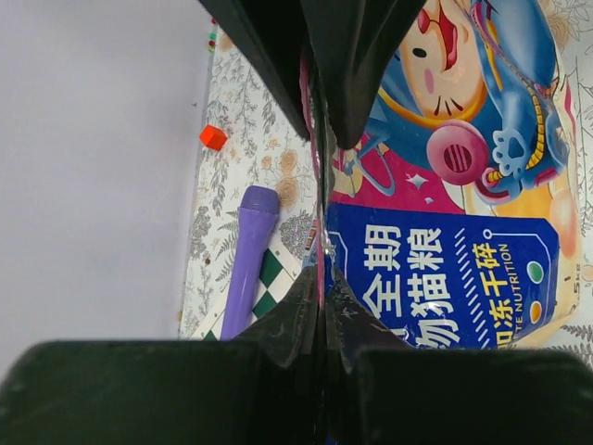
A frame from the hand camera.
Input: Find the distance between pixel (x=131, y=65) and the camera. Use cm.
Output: 57.6 centimeters.
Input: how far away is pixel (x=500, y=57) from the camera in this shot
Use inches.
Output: 8.2 inches.
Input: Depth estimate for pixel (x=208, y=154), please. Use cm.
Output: 62.0 centimeters.
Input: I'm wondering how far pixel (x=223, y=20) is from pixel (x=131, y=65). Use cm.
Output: 54.2 centimeters.
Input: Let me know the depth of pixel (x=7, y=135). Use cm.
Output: 46.4 centimeters.
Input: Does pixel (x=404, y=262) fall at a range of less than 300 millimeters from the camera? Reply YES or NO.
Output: YES.
